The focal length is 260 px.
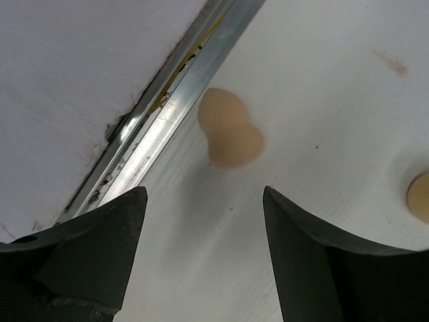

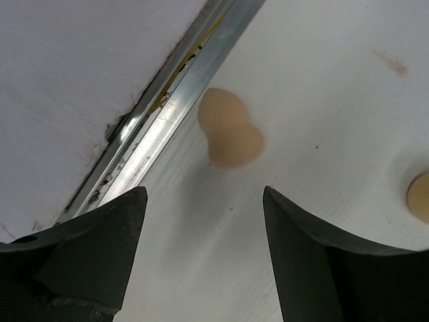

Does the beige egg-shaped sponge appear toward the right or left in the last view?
right
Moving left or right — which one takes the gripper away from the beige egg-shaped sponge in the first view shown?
left
